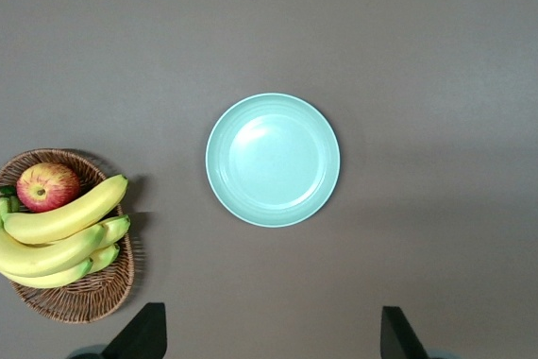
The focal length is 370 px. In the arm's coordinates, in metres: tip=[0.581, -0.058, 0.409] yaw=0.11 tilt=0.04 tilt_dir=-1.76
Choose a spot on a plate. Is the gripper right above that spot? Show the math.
Plate: at (272, 146)
Going straight down, the gripper lands at: (294, 195)
Offset right in the picture ~ -0.032 m
Offset up in the picture ~ 0.076 m
Picture right, in the arm's axes = (cos(yaw), sin(yaw)) = (cos(0.11), sin(0.11)) = (0.994, 0.110)
Picture up, in the arm's axes = (-sin(yaw), cos(yaw)) = (-0.110, 0.994)
Move = offset right * picture right + offset up * picture up = -0.032 * (0.994, 0.110) + 0.076 * (-0.110, 0.994) = (-0.040, 0.072) m
New position = tip + move = (0.581, -0.058) + (-0.040, 0.072) = (0.541, 0.014) m
Length of the move = sqrt((-0.040)**2 + 0.072**2) = 0.082 m
Lined up (within 0.02 m)? 0.082 >= 0.02, so no
